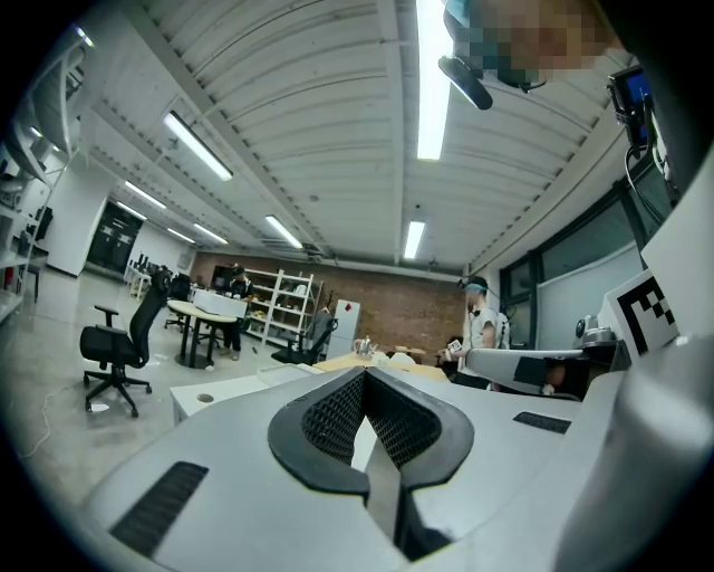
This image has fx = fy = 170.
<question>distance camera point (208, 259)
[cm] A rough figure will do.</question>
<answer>561 centimetres</answer>
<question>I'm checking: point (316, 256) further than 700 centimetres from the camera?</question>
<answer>no</answer>
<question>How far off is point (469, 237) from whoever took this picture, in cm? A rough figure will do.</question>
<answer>262 centimetres</answer>
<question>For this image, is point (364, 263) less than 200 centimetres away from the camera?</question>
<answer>no</answer>
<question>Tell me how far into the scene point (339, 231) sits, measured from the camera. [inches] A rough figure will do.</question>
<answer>138 inches</answer>
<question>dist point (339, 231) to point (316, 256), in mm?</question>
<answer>1172 millimetres</answer>
